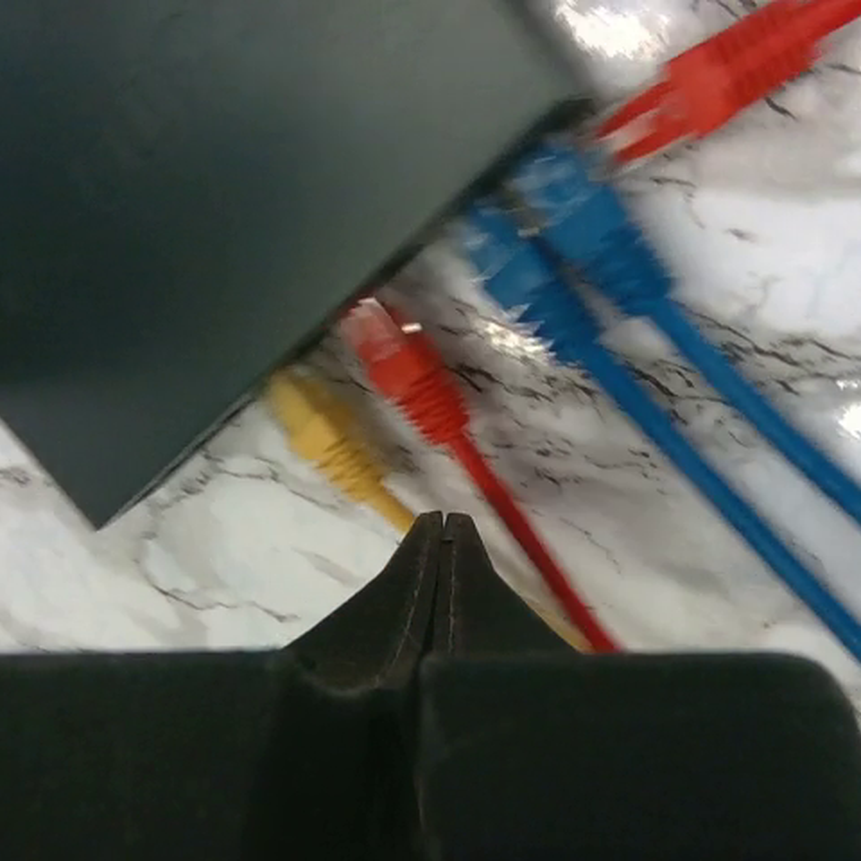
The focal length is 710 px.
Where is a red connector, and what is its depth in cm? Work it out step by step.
Pixel: (766, 49)
Edge pixels: (719, 35), (760, 98)
Size in the image = √((760 − 719)² + (98 − 35)²) = 75 px
True size ≈ 1.1 cm
Depth = focal length × true size / size in the image = 710 × 1.1 / 75 = 10.4 cm
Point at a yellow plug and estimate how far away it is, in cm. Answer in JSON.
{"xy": [320, 426], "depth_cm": 15.4}
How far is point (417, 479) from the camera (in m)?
0.17
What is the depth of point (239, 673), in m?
0.03
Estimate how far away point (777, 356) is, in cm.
13.2
